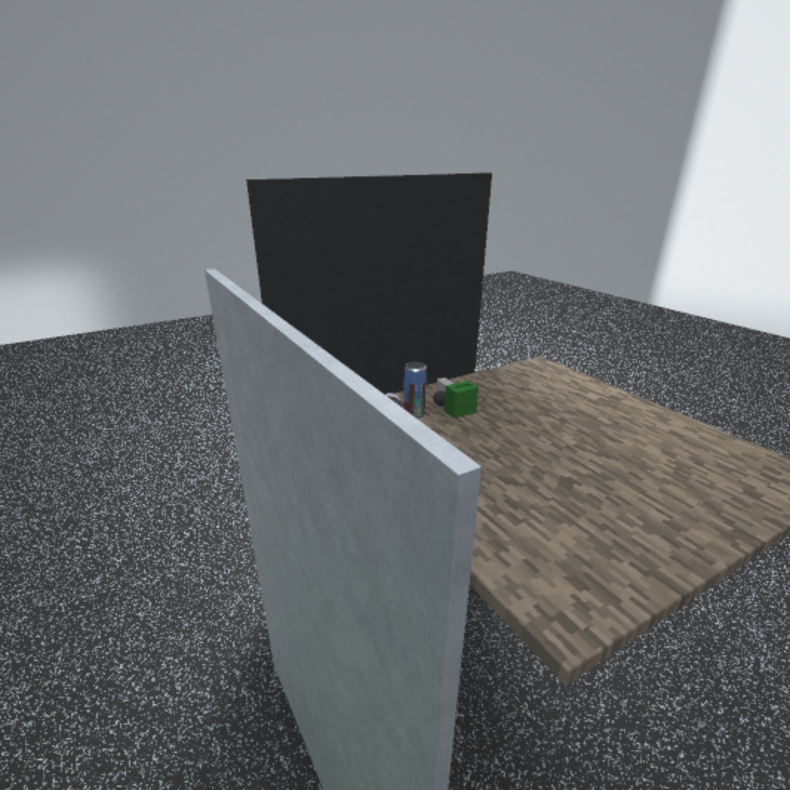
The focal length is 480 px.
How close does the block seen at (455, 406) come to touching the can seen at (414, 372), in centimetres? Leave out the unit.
5.3
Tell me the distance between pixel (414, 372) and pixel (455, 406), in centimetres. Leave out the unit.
14.0
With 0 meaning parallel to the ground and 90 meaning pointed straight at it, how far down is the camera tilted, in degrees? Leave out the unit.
25
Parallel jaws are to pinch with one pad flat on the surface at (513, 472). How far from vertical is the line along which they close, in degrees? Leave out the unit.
0
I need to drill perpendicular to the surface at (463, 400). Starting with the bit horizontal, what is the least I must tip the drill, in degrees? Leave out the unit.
0
